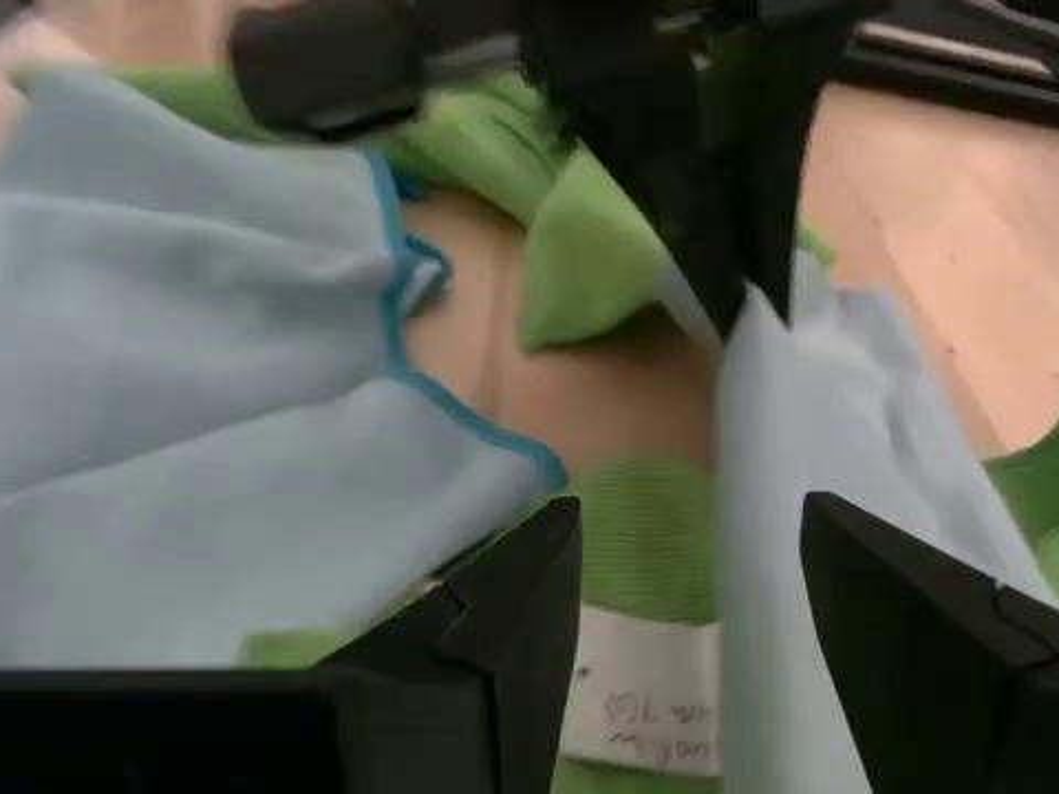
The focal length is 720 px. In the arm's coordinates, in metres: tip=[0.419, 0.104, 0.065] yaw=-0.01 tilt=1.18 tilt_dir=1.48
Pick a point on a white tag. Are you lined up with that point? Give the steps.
White tag: at (645, 691)
Going straight down, the gripper lands at: (609, 713)
Offset right in the image ≈ 0.009 m
Offset up in the image ≈ 0.006 m
Image right, in the arm's axes = (cos(yaw), sin(yaw)) = (cos(-0.01), sin(-0.01)) = (1.000, -0.010)
Image up, in the arm's axes = (-sin(yaw), cos(yaw)) = (0.010, 1.000)
Move = offset right × image right + offset up × image up = 0.009 × (1.000, -0.010) + 0.006 × (0.010, 1.000) = (0.009, 0.006) m
New position = tip + move = (0.419, 0.104) + (0.009, 0.006) = (0.428, 0.110) m
Length of the move = √(0.009² + 0.006²) = 0.011 m
Lined up (within 0.02 m)? 0.011 < 0.02, so yes
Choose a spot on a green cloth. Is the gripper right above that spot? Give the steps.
Green cloth: at (482, 146)
Going straight down, the gripper lands at: (609, 713)
Offset right in the image ≈ -0.059 m
Offset up in the image ≈ 0.209 m
Image right, in the arm's axes = (cos(yaw), sin(yaw)) = (cos(-0.01), sin(-0.01)) = (1.000, -0.010)
Image up, in the arm's axes = (-sin(yaw), cos(yaw)) = (0.010, 1.000)
Move = offset right × image right + offset up × image up = -0.059 × (1.000, -0.010) + 0.209 × (0.010, 1.000) = (-0.057, 0.210) m
New position = tip + move = (0.419, 0.104) + (-0.057, 0.210) = (0.362, 0.314) m
Length of the move = √((-0.057)² + 0.210²) = 0.218 m
Lined up (within 0.02 m)? 0.218 ≥ 0.02, so no
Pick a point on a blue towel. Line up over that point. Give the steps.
Blue towel: at (204, 475)
Going straight down, the gripper lands at: (609, 713)
Offset right in the image ≈ -0.098 m
Offset up in the image ≈ 0.041 m
Image right, in the arm's axes = (cos(yaw), sin(yaw)) = (cos(-0.01), sin(-0.01)) = (1.000, -0.010)
Image up, in the arm's axes = (-sin(yaw), cos(yaw)) = (0.010, 1.000)
Move = offset right × image right + offset up × image up = -0.098 × (1.000, -0.010) + 0.041 × (0.010, 1.000) = (-0.098, 0.042) m
New position = tip + move = (0.419, 0.104) + (-0.098, 0.042) = (0.321, 0.146) m
Length of the move = √((-0.098)² + 0.042²) = 0.107 m
Lined up before moving (within 0.02 m)? 0.107 ≥ 0.02, so no
